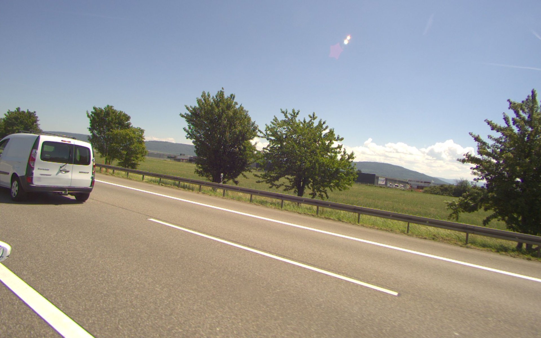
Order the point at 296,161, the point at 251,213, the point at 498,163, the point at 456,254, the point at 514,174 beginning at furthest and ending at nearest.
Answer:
the point at 296,161, the point at 498,163, the point at 514,174, the point at 251,213, the point at 456,254

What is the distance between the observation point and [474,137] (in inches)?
512

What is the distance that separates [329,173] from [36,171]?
646 inches

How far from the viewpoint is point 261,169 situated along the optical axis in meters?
22.3

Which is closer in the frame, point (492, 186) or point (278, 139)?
point (492, 186)

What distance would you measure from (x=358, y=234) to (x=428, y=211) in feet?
102

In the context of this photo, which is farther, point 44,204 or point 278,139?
point 278,139

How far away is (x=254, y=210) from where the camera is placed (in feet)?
40.3

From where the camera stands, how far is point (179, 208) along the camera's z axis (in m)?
10.1

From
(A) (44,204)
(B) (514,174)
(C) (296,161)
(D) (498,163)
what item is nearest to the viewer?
(A) (44,204)

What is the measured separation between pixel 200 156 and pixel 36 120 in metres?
42.8

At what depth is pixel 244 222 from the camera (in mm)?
8795

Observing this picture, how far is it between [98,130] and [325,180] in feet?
93.3

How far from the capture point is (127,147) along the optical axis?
31278 mm

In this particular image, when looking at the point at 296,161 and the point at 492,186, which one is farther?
the point at 296,161

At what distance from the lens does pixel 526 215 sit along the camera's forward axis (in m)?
12.0

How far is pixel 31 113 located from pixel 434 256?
6229 centimetres

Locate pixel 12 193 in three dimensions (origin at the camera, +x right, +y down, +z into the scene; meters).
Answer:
(-8.06, 0.49, 8.65)

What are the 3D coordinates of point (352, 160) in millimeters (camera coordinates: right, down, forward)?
(5194, -995, 17932)

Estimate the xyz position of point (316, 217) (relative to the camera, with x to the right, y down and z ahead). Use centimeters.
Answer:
(202, 179, 1270)

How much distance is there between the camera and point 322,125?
21.7 metres

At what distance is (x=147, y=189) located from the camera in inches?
607

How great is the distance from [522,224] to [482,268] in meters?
6.95
